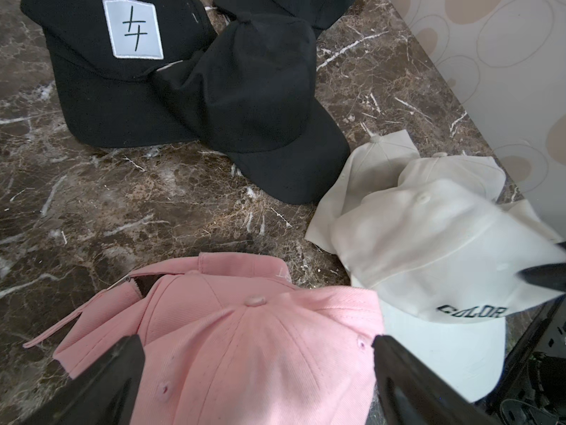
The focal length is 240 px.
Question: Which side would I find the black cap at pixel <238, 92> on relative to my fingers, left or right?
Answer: left

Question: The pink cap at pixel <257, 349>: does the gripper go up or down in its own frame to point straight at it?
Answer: down

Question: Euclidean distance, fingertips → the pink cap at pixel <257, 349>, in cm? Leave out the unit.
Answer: 3.3

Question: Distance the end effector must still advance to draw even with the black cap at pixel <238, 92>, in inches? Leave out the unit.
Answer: 6.9

